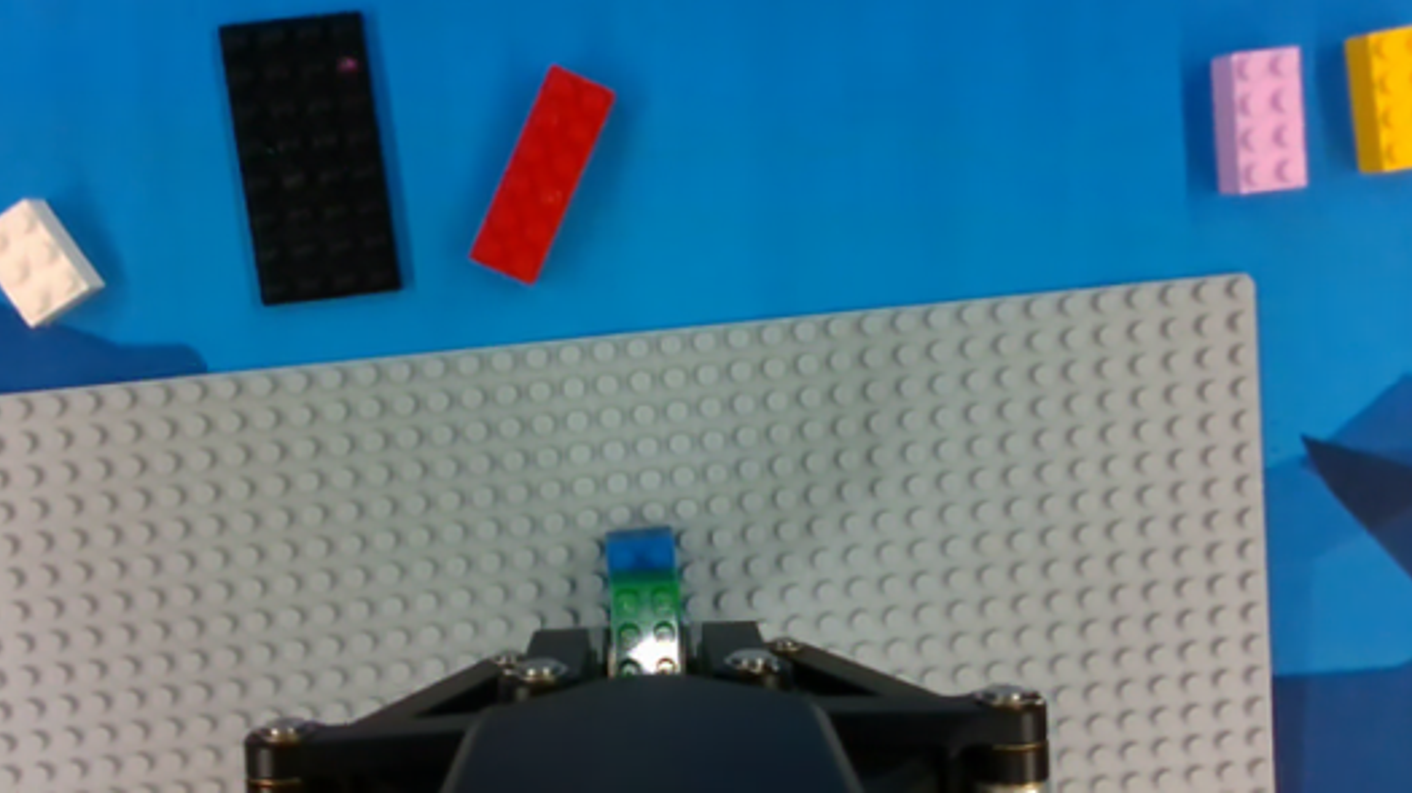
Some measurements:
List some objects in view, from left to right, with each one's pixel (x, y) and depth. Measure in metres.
1. red lego brick: [558, 141], 0.272 m
2. blue lego brick: [636, 552], 0.281 m
3. pink lego brick: [1257, 95], 0.279 m

